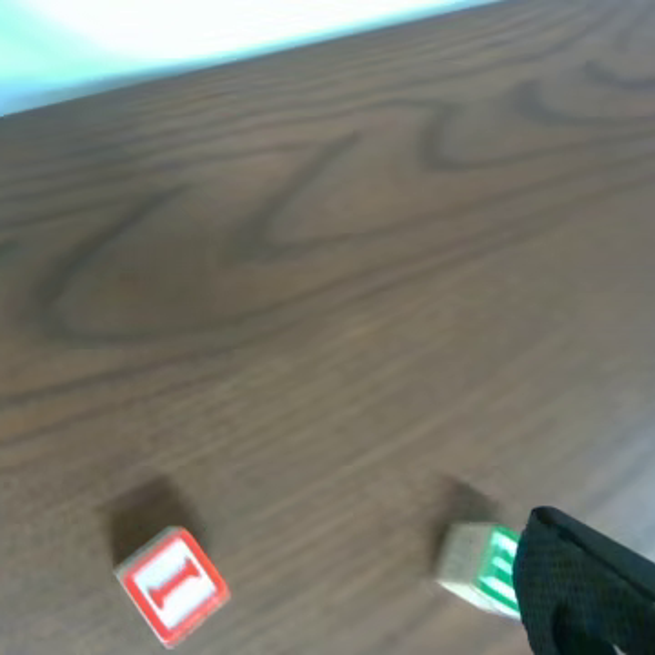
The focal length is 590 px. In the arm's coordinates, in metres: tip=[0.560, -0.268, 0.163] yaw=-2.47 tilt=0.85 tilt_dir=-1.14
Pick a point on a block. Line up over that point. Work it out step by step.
Block: pixel (170, 579)
Where the gripper would land: (133, 543)
Error right in the image ≈ 0.011 m
Error up in the image ≈ -0.013 m
Image right, in the arm's axes = (cos(yaw), sin(yaw)) = (cos(-2.47), sin(-2.47)) = (-0.783, -0.622)
Image up, in the arm's axes = (-sin(yaw), cos(yaw)) = (0.622, -0.783)
Move = error right · image right + error up · image up = 0.011 · (-0.783, -0.622) + (-0.013) · (0.622, -0.783) = (-0.017, 0.003) m
Goal = tip + move = (0.560, -0.268) + (-0.017, 0.003) = (0.543, -0.265) m
Distance to move = √((-0.017)² + 0.003²) = 0.017 m
Lined up before the move (within 0.02 m)? 0.017 < 0.02, so yes
